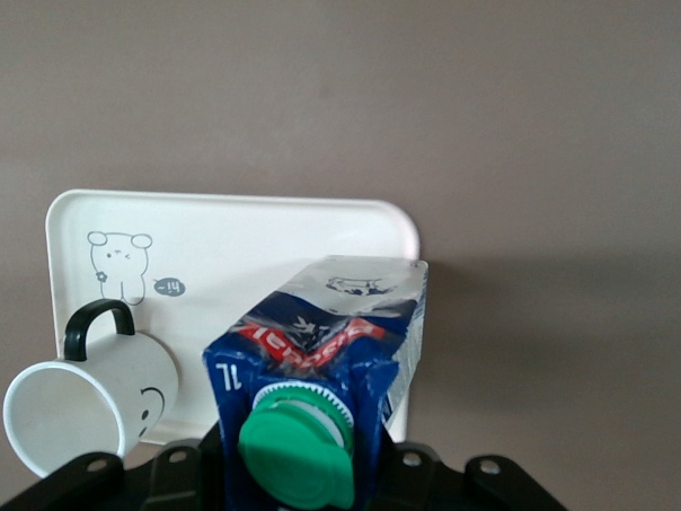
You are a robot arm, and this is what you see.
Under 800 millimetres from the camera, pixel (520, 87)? yes
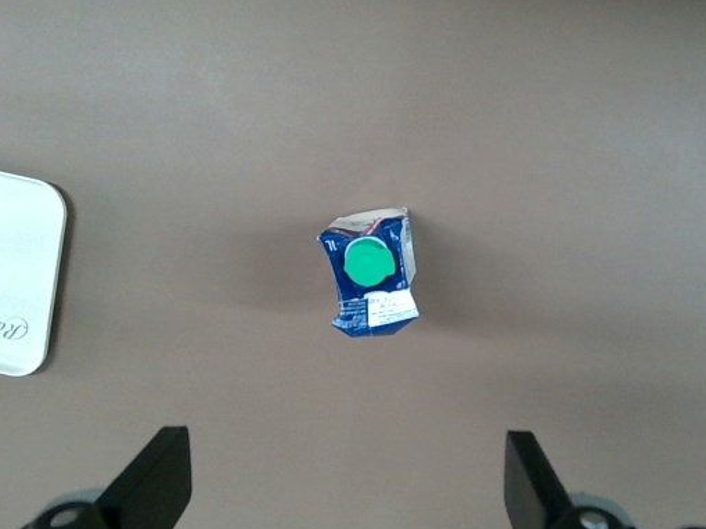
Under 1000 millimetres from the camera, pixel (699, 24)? yes
